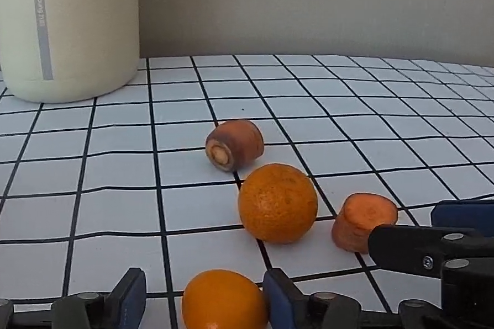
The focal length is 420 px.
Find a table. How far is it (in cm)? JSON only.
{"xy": [426, 127], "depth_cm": 31.7}
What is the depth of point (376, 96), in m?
0.366
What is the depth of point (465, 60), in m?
0.518
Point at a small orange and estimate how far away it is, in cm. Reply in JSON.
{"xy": [225, 310], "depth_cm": 13.3}
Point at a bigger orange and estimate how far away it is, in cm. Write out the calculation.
Pixel: (277, 203)
Opposite edges: (237, 204), (318, 204)
Apparent span = 318 - 237 = 81 px
True span ~ 3.9 cm
Depth = focal length * true span / apparent span = 420 * 3.9 / 81 = 20.2 cm
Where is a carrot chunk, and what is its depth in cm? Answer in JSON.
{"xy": [364, 219], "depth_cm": 18.5}
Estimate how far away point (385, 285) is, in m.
0.180
